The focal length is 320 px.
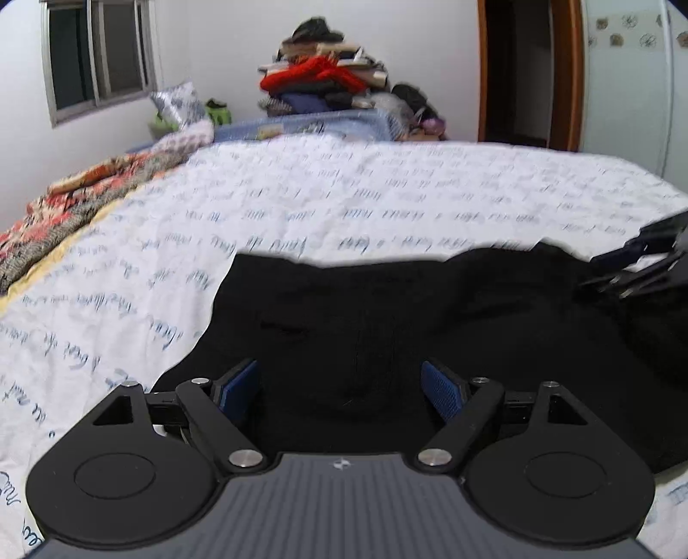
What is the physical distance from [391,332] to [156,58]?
10.485 ft

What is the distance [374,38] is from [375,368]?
115.17 inches

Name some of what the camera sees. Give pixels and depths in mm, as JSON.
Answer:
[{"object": "white bed sheet", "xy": [344, 193], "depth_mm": 427}, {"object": "flowered blanket", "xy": [77, 193], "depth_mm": 793}, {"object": "doorway", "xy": [524, 72], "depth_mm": 2983}]

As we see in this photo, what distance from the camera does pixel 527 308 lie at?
205mm

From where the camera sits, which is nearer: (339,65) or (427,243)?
(427,243)

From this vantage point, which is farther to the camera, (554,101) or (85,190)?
(554,101)

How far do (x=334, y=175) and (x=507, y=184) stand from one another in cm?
28.5

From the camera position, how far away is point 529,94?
3.117m

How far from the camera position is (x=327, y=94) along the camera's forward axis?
1896 mm

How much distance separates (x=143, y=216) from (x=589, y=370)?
23.62 inches

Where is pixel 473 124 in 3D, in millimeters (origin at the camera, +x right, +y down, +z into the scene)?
(1201, -1484, 2510)

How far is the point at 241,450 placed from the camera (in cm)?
6.3

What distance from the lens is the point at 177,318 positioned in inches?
9.14

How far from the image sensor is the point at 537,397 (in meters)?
0.084

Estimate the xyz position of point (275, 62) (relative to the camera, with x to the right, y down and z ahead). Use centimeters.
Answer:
(-54.8, -185.0, 216.9)

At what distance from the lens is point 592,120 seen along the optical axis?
119.9 cm

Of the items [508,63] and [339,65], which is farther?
[508,63]

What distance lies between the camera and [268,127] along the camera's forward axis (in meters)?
1.261
